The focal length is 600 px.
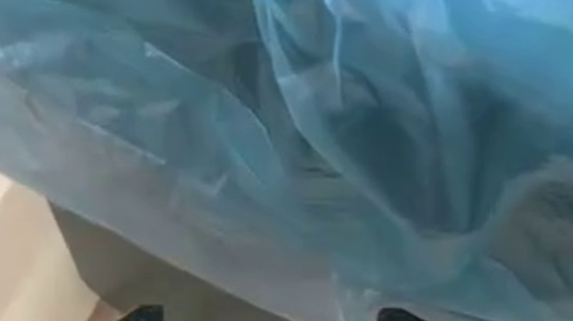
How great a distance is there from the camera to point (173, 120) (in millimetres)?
105

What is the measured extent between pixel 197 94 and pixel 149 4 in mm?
16

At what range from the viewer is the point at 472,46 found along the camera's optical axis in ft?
0.26

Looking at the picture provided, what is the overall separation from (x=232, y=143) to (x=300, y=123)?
0.062ft

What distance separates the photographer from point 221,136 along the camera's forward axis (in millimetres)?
104

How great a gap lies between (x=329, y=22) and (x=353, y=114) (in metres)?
0.01

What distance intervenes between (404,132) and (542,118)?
1.7cm

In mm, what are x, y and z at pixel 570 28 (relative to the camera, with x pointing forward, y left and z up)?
(76, -33, 15)

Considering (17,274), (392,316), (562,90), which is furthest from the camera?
(17,274)

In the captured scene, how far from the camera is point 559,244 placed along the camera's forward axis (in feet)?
0.30

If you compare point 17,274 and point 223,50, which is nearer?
point 223,50

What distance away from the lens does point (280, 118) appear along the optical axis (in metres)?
0.10

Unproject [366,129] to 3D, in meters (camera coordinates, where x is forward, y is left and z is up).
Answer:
(0.088, -0.011, 0.004)

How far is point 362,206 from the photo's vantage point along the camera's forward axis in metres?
0.10

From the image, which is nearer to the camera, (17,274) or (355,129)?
(355,129)

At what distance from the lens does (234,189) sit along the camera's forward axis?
0.11m

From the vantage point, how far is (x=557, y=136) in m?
0.08

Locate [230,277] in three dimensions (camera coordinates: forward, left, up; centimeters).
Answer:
(12.2, 1.2, -2.4)

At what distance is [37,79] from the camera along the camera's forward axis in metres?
0.11

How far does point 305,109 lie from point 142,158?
0.04 metres

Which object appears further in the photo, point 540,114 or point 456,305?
point 456,305

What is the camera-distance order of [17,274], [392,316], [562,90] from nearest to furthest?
[562,90] < [392,316] < [17,274]

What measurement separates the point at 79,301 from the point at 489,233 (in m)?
0.29
